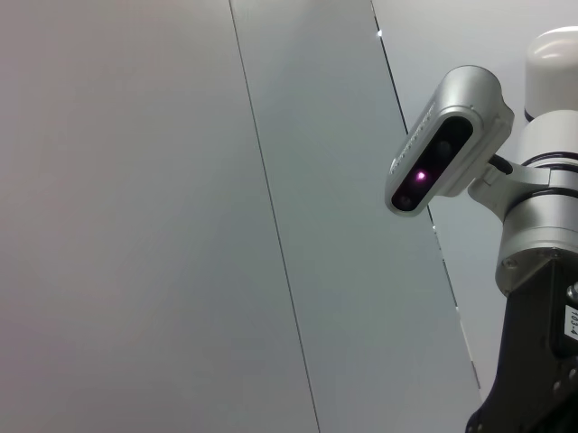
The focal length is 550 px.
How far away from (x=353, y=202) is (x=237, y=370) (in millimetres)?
335

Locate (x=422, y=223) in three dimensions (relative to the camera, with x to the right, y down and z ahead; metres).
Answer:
(0.233, 0.007, 0.924)

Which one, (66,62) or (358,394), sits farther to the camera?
(358,394)

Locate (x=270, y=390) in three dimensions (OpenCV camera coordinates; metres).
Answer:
(-0.013, 0.175, 0.564)

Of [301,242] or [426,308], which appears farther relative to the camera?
[426,308]

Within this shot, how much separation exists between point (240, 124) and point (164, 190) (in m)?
0.16

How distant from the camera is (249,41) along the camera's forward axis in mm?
734

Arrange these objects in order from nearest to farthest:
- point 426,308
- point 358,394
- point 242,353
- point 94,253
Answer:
point 94,253
point 242,353
point 358,394
point 426,308

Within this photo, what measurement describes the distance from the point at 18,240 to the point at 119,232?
3.47 inches

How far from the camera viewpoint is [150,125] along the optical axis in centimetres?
56.1

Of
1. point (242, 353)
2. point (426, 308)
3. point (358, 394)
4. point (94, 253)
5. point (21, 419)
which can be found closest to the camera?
point (21, 419)

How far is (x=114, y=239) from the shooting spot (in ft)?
1.60

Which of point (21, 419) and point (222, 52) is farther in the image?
point (222, 52)

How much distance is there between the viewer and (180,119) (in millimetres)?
594

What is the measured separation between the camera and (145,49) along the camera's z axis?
23.29 inches

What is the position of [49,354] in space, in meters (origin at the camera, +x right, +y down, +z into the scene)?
(-0.175, 0.102, 0.417)

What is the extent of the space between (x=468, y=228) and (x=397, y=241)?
0.494 feet

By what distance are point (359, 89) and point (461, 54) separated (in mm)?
178

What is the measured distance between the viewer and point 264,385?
0.56 metres

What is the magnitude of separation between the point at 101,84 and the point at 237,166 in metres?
0.17

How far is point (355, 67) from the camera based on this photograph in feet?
3.02

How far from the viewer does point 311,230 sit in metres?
0.70

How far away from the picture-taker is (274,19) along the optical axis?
31.20 inches
